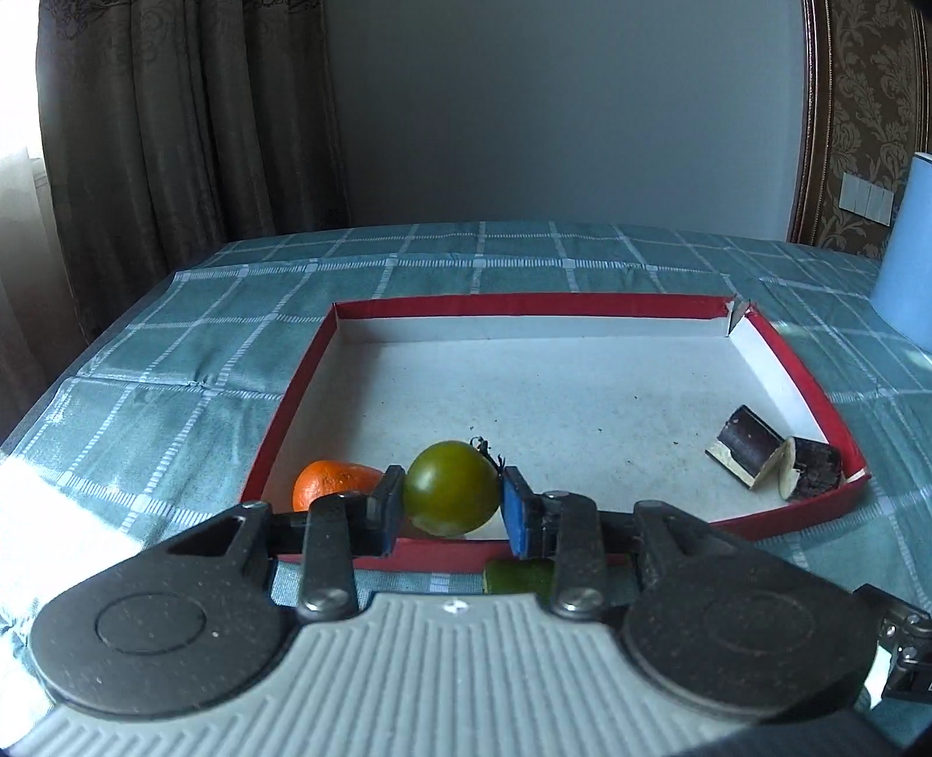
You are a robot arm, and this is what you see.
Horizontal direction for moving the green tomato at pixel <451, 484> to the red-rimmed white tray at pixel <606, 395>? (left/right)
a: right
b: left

a

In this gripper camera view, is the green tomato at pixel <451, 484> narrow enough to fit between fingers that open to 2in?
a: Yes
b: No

a

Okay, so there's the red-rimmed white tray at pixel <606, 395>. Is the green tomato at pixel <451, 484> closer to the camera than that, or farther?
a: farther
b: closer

b

